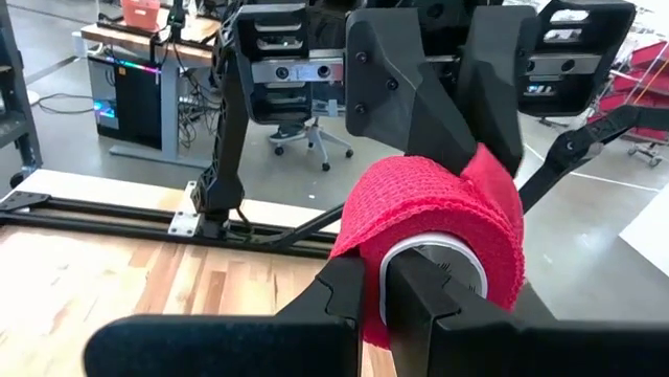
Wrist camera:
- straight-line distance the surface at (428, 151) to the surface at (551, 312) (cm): 238
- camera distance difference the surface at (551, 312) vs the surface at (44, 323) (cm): 151
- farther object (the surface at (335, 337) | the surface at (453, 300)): surface at (453, 300)
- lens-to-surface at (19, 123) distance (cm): 148
